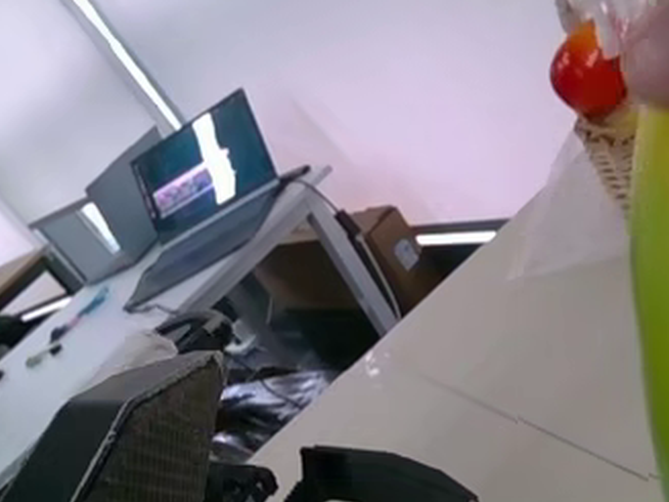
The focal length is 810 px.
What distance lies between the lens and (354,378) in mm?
753

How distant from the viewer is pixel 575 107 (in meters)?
0.664

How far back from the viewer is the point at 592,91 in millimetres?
633

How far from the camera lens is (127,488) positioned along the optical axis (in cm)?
7.2

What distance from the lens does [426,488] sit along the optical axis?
0.302 m

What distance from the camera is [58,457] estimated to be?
7.0 cm

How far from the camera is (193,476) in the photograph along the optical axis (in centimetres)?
9.0

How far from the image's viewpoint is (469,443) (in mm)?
554

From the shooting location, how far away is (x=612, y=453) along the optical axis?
456 mm
